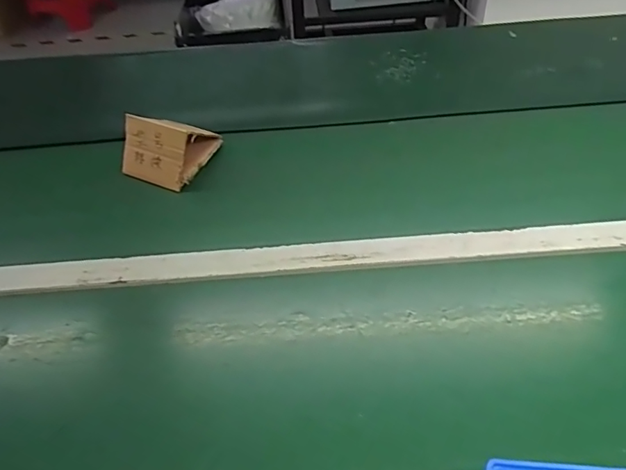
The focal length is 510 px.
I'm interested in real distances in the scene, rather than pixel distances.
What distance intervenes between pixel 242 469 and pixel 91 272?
1.774 feet

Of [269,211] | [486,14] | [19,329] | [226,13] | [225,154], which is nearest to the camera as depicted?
[19,329]

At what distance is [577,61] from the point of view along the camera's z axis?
34.26 inches

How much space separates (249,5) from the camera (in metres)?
2.64

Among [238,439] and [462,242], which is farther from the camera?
[238,439]

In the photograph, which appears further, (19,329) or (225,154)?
(225,154)

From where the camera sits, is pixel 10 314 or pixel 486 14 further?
pixel 486 14

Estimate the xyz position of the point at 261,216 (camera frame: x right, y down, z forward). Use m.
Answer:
(-0.083, -0.030, 0.826)

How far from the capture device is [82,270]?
0.57 m

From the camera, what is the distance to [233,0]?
2621mm

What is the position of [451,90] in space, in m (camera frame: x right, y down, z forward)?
(0.230, -0.241, 0.856)

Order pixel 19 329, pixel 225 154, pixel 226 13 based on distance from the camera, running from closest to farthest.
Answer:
pixel 19 329 < pixel 225 154 < pixel 226 13

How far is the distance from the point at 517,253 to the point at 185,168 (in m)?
0.43

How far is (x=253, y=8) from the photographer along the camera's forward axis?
8.675 feet

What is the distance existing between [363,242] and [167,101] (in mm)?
629

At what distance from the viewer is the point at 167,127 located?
2.246ft

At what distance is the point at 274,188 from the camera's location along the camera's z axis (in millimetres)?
808

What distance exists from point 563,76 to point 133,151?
0.69 metres

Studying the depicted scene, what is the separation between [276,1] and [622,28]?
2.03 m

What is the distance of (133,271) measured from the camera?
1.915ft

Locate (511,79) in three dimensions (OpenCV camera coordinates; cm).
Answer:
(33.0, -25.8, 85.6)

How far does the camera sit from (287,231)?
0.86 meters

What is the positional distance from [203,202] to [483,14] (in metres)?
1.80
